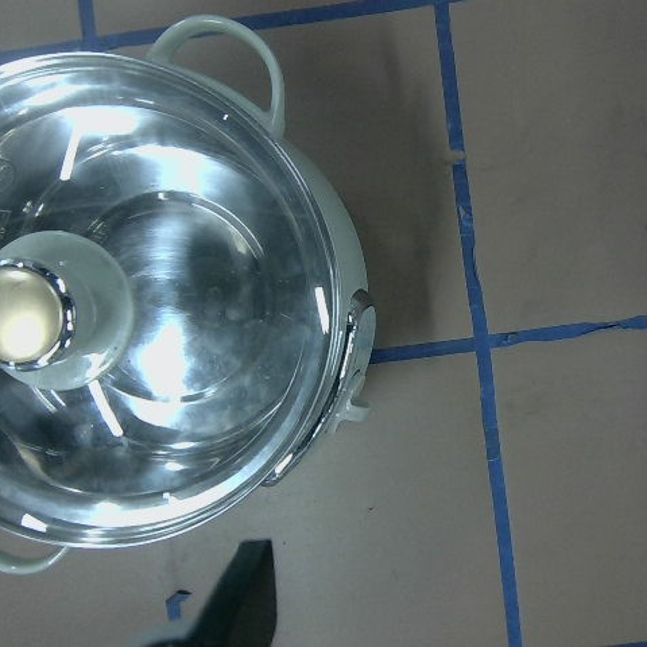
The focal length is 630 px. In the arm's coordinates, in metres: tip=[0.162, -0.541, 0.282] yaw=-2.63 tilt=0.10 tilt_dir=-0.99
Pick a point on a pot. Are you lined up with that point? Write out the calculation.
Pot: at (178, 316)
Where the gripper would land: (435, 401)
Error right in the image ≈ -0.139 m
Error up in the image ≈ 0.062 m
Image right, in the arm's axes = (cos(yaw), sin(yaw)) = (cos(-2.63), sin(-2.63)) = (-0.872, -0.490)
Image up, in the arm's axes = (-sin(yaw), cos(yaw)) = (0.490, -0.872)
Move = error right × image right + error up × image up = -0.139 × (-0.872, -0.490) + 0.062 × (0.490, -0.872) = (0.152, 0.014) m
Goal = tip + move = (0.162, -0.541) + (0.152, 0.014) = (0.314, -0.527) m
Length of the move = √(0.152² + 0.014²) = 0.153 m
Lined up (within 0.02 m)? 0.153 ≥ 0.02, so no
